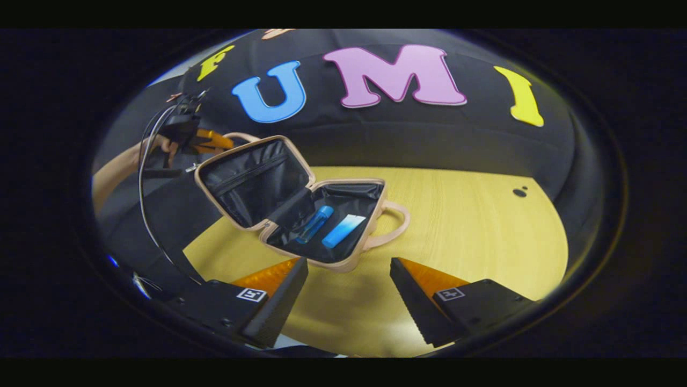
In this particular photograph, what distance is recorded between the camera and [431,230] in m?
0.329

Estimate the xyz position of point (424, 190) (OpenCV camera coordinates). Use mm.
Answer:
(248, -57, 455)

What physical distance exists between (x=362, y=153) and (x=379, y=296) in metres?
0.534

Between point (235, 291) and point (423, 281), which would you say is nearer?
point (235, 291)

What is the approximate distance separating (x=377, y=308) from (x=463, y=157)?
570mm

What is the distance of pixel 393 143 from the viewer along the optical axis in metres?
0.494

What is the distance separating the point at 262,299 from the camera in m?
0.063

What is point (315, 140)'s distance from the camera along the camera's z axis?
0.584 meters

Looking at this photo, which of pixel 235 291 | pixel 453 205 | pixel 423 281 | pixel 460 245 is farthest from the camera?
pixel 453 205

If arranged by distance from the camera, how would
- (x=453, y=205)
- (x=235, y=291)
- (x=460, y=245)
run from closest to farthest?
(x=235, y=291), (x=460, y=245), (x=453, y=205)

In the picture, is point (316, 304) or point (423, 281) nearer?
point (423, 281)

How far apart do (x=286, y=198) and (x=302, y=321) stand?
1.180 ft

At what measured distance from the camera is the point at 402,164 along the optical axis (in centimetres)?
56.6

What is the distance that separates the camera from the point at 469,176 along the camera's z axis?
44.3cm

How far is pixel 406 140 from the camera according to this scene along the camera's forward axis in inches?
18.29

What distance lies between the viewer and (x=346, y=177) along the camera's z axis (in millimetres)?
606

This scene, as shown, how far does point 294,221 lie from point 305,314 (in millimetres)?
294

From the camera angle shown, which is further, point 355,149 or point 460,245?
point 355,149

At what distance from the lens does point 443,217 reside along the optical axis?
35.3 centimetres

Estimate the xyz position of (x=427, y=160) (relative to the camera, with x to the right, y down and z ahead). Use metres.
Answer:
(0.299, -0.187, 0.503)

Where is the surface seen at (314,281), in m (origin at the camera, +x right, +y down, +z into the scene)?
(-0.060, 0.174, 0.293)

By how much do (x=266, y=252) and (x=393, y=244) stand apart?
0.331m

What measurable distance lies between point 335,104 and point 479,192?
1.865 ft
